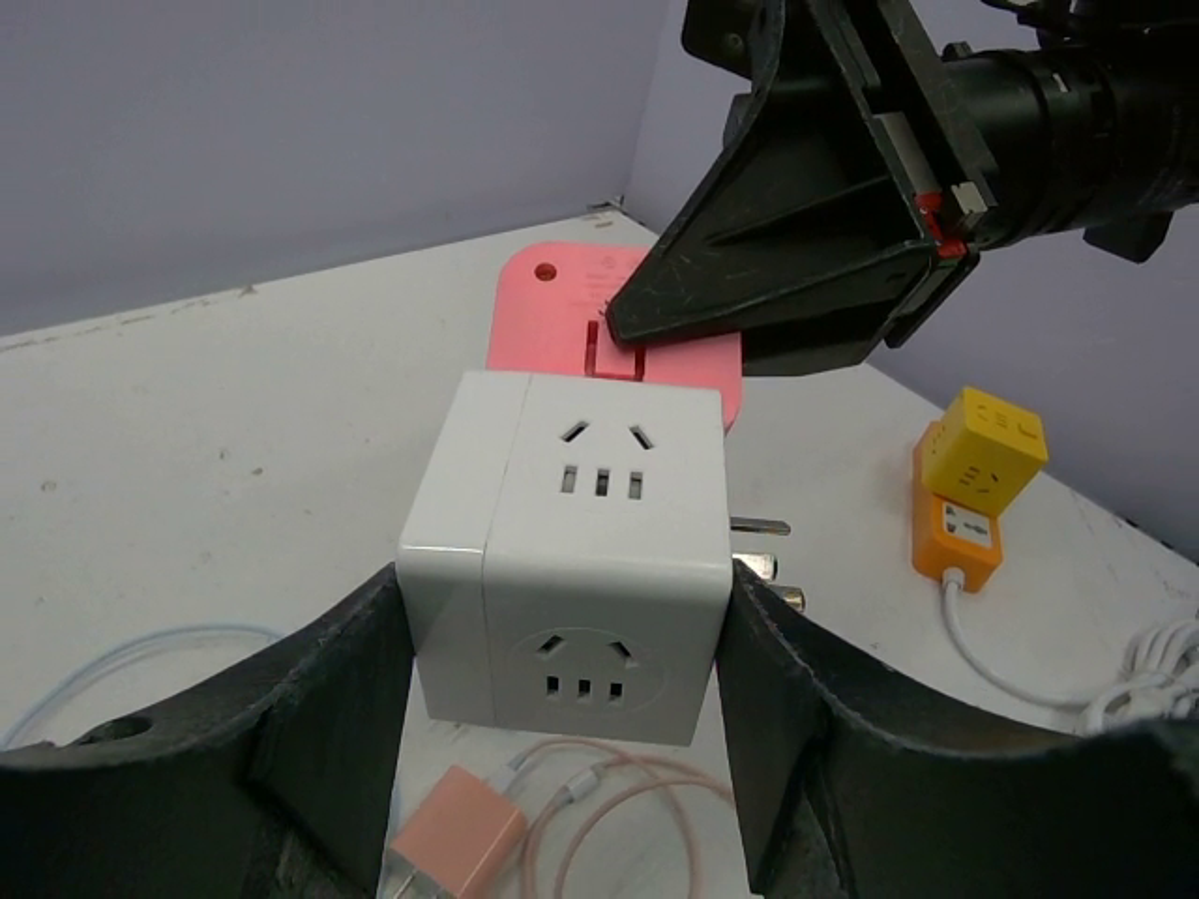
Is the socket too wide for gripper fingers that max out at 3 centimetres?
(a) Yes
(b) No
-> a
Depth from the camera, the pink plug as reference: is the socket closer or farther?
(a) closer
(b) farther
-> a
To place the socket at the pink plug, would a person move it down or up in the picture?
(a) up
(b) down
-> a
